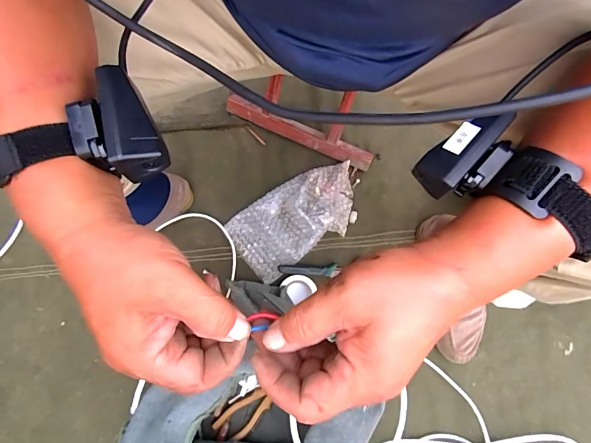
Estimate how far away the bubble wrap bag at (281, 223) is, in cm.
71.5
